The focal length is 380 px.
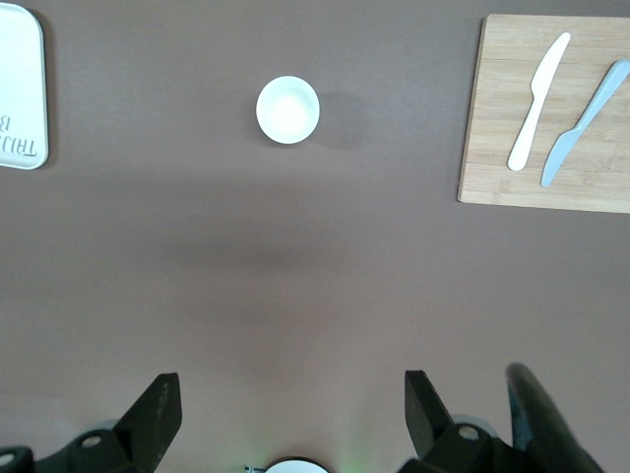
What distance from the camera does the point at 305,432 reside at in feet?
2.151

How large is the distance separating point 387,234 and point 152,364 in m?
0.451

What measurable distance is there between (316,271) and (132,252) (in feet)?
0.957

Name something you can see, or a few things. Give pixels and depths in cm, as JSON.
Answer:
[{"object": "wooden cutting board", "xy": [492, 148], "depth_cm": 51.4}, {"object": "cream tray", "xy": [20, 89], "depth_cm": 54.5}]

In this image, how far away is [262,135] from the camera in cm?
53.8

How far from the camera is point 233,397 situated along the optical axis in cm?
64.9

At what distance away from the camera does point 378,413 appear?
636mm

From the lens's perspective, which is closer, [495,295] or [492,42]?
[492,42]

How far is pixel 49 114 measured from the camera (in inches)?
21.80

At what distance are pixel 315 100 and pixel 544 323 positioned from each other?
47.3cm

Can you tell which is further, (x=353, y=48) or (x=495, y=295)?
(x=495, y=295)

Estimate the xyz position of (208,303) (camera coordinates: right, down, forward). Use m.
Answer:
(-0.175, 0.104, 0.609)

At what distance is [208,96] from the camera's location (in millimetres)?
530

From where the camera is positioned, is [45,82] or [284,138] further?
[45,82]

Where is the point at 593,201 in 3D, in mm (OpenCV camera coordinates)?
(381, -51, 522)

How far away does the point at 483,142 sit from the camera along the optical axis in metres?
0.512

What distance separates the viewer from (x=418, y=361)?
1.991ft

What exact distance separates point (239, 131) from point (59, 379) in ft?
1.796
